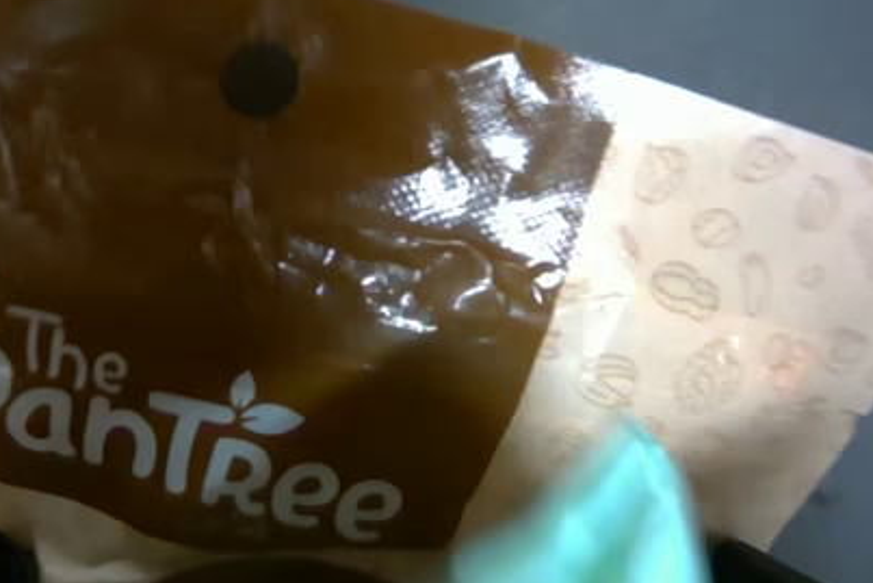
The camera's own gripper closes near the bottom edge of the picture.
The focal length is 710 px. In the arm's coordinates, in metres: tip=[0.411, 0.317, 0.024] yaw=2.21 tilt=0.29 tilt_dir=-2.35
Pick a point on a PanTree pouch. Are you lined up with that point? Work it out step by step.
PanTree pouch: pixel (191, 258)
Spot straight below the gripper: (352, 571)
Offset right in the picture ≈ -0.021 m
Offset up in the picture ≈ 0.043 m
Picture right, in the arm's axes = (cos(yaw), sin(yaw)) = (cos(2.21), sin(2.21)) = (-0.597, 0.803)
Picture up, in the arm's axes = (-sin(yaw), cos(yaw)) = (-0.803, -0.597)
Move = offset right × picture right + offset up × picture up = -0.021 × (-0.597, 0.803) + 0.043 × (-0.803, -0.597) = (-0.022, -0.043) m
Target = tip + move = (0.411, 0.317) + (-0.022, -0.043) = (0.389, 0.274) m
Length of the move = √((-0.022)² + (-0.043)²) = 0.048 m
Lined up (within 0.02 m)? 0.048 ≥ 0.02, so no
